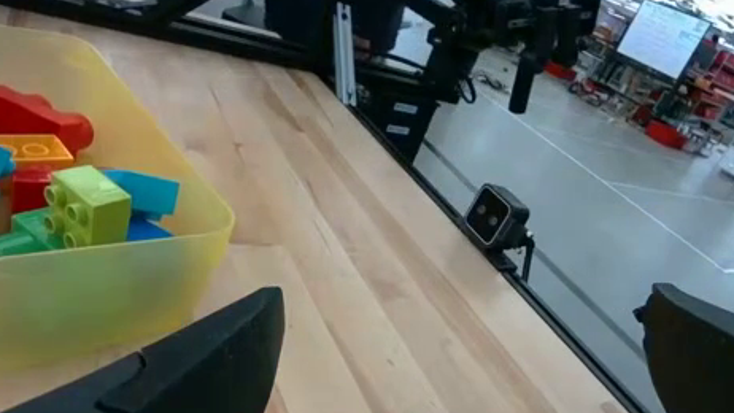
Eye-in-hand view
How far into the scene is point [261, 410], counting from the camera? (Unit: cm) 9.6 centimeters
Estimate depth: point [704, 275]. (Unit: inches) 113.2 inches
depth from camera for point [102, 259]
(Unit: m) 0.218 meters
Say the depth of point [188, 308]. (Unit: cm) 27.2 centimeters
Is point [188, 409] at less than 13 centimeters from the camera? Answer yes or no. yes
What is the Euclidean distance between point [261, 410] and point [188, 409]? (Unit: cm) 2.6 centimeters
